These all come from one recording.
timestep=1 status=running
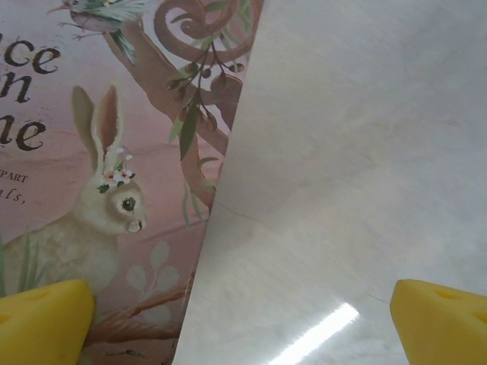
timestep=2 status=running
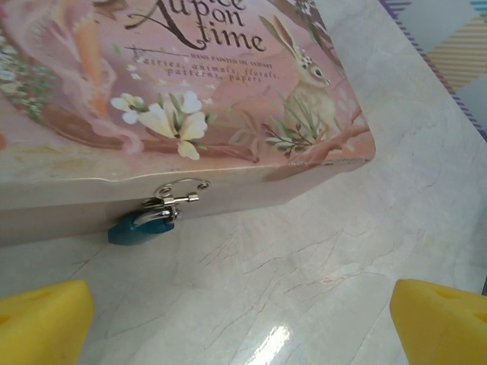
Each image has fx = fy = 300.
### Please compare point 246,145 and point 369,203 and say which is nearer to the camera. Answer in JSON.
{"value": "point 246,145"}

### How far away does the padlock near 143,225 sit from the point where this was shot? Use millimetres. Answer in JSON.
{"value_mm": 135}

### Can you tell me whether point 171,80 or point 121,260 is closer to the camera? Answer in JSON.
{"value": "point 171,80"}

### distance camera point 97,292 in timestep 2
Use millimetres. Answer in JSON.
{"value_mm": 156}

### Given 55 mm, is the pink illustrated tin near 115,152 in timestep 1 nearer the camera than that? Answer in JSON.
{"value": false}

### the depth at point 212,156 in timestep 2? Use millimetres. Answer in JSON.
{"value_mm": 118}

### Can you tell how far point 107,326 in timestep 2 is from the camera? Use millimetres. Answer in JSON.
{"value_mm": 152}

